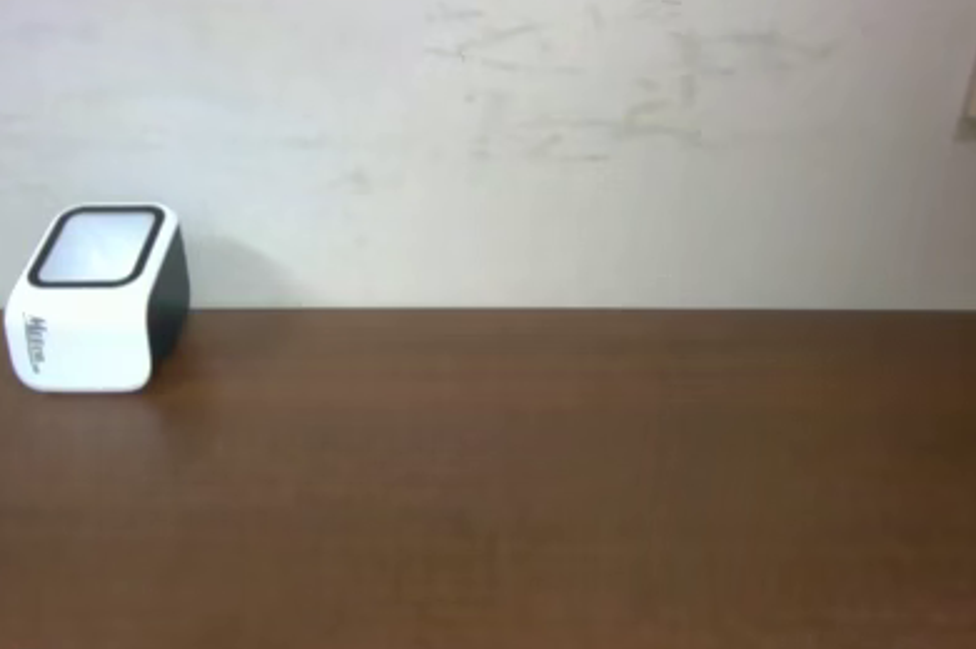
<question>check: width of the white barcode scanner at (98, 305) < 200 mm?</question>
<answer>yes</answer>
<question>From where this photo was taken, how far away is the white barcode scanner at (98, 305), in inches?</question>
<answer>Depth: 19.5 in.</answer>
